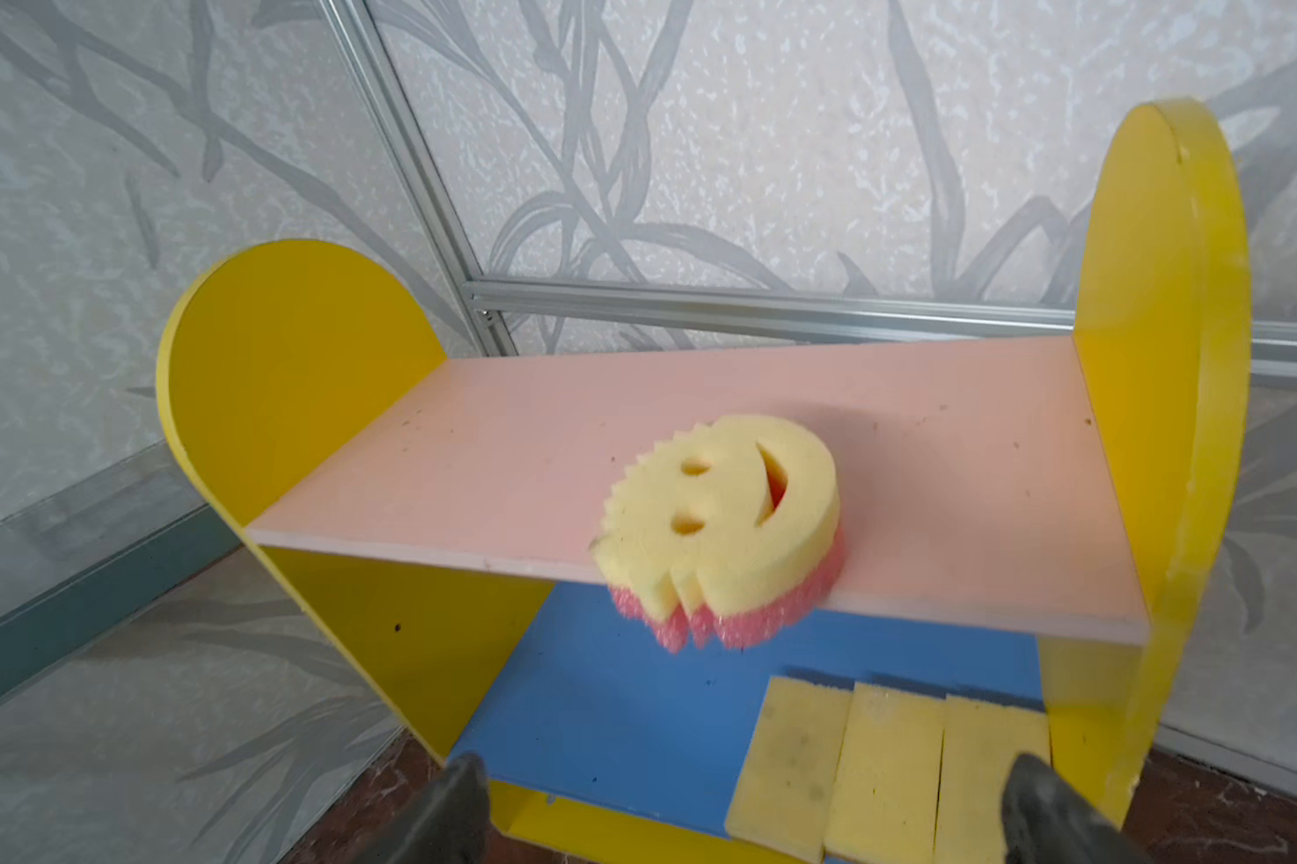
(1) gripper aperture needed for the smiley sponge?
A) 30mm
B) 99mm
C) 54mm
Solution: B)
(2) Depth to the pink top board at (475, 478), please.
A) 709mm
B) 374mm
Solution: B)
